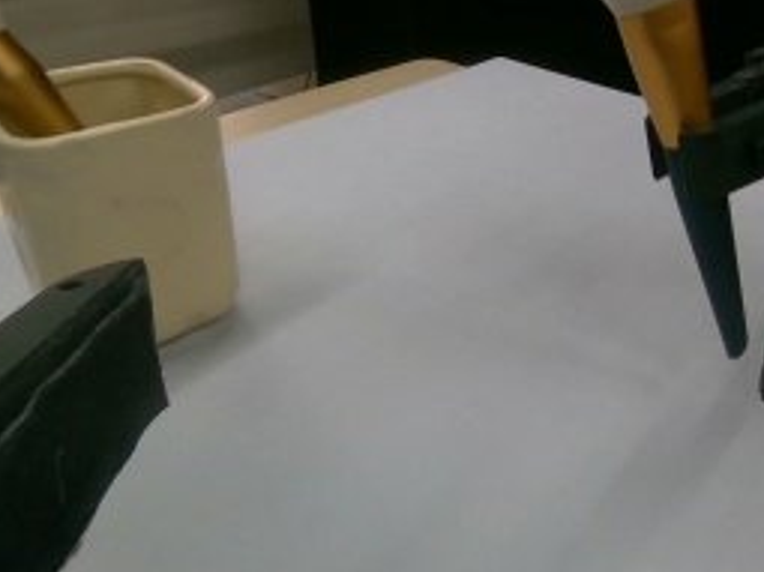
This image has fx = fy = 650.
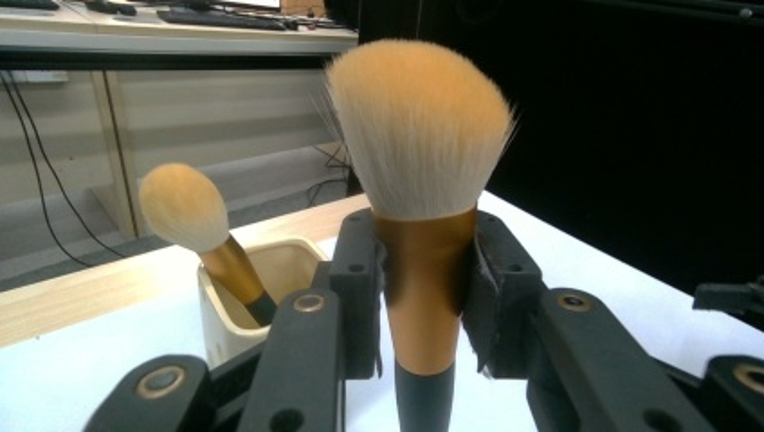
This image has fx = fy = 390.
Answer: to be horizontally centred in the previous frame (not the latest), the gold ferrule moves left.
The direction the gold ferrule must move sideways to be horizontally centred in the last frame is right.
